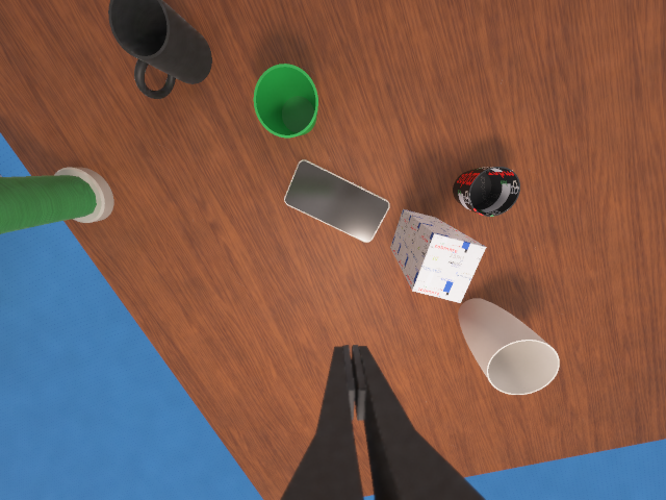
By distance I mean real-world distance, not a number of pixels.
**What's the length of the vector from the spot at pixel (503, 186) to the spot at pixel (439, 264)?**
18.8 cm

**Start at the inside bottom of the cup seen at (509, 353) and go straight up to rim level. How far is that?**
13.1 cm

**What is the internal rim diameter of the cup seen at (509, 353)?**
8.5 cm

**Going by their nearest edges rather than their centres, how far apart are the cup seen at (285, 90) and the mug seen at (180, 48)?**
10.0 cm

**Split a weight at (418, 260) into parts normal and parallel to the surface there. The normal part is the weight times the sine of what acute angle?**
1°

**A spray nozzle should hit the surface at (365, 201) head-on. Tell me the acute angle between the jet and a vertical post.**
0°

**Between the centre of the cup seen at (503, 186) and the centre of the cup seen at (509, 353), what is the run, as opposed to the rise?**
22.0 cm

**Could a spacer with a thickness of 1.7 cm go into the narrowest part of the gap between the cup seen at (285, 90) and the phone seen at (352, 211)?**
yes

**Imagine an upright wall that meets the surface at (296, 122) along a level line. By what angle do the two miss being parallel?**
90°

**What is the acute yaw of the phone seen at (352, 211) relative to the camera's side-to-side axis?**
25°

